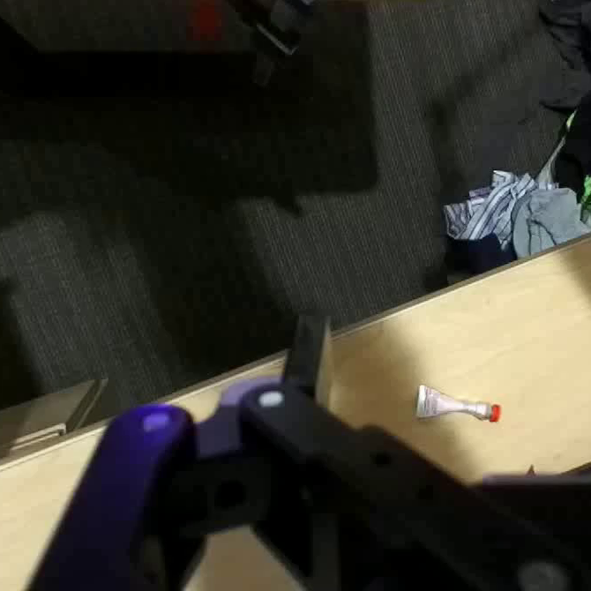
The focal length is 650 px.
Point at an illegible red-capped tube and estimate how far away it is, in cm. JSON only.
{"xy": [448, 405], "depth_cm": 59.9}
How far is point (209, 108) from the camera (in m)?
1.312
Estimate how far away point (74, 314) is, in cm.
128.3
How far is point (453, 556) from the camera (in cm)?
7.2
